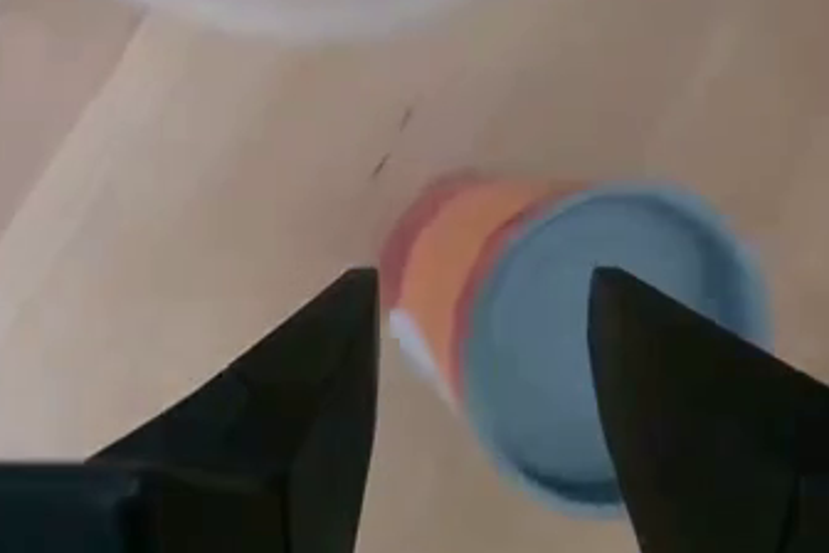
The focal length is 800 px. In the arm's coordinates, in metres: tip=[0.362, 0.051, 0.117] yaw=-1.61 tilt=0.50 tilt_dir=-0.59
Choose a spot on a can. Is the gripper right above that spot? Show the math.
Can: pixel (502, 240)
Going straight down, the gripper lands at: (328, 256)
Error right in the image ≈ 0.020 m
Error up in the image ≈ 0.007 m
Image right, in the arm's axes = (cos(yaw), sin(yaw)) = (cos(-1.61), sin(-1.61)) = (-0.039, -0.999)
Image up, in the arm's axes = (-sin(yaw), cos(yaw)) = (0.999, -0.039)
Move = error right × image right + error up × image up = 0.020 × (-0.039, -0.999) + 0.007 × (0.999, -0.039) = (0.006, -0.020) m
Goal = tip + move = (0.362, 0.051) + (0.006, -0.020) = (0.368, 0.031) m
Length of the move = √(0.006² + (-0.020)²) = 0.021 m
Lined up (within 0.02 m)? 0.021 ≥ 0.02, so no
